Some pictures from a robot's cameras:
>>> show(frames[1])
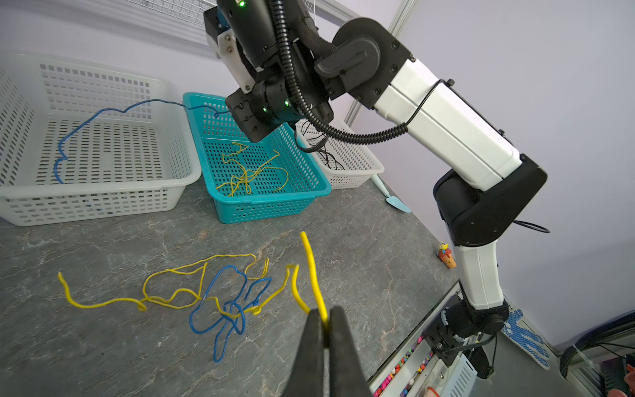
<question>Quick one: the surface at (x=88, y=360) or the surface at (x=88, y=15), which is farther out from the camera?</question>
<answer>the surface at (x=88, y=15)</answer>
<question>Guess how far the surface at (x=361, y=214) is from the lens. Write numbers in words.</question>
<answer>sixty-eight centimetres</answer>
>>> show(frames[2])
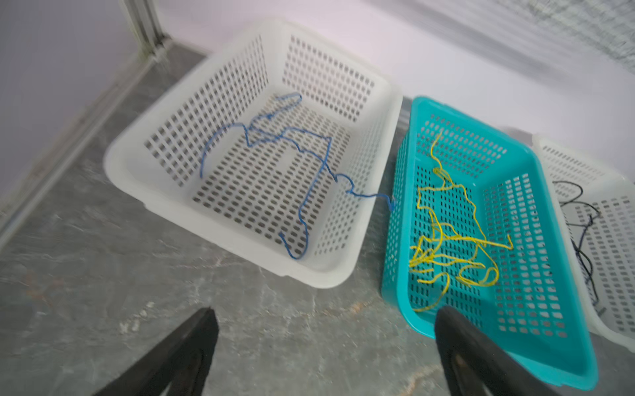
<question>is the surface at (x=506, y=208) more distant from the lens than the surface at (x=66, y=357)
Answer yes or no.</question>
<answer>yes</answer>
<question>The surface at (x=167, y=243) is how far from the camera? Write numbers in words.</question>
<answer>twenty-nine centimetres</answer>
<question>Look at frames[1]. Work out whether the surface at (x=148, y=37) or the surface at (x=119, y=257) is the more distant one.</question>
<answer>the surface at (x=148, y=37)</answer>
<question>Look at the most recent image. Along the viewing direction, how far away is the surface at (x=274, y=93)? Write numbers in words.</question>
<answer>forty-three centimetres</answer>
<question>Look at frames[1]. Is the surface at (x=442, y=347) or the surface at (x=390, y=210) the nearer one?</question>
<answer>the surface at (x=442, y=347)</answer>
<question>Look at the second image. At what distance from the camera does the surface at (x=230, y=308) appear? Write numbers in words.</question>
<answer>twenty-eight centimetres</answer>
